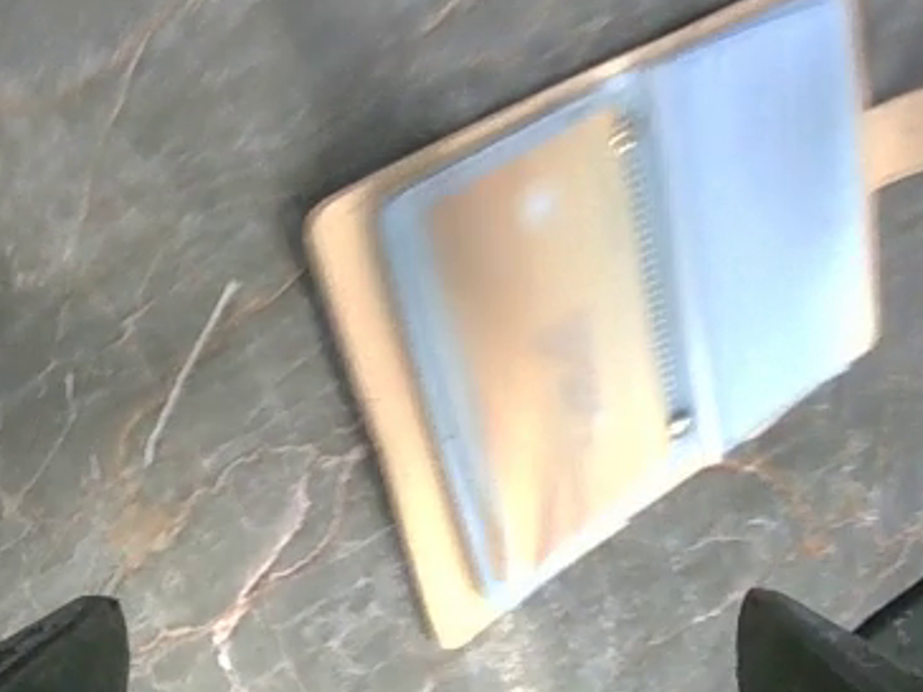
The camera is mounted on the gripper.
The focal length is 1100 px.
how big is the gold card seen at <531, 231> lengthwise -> Maybe 0.083 metres.
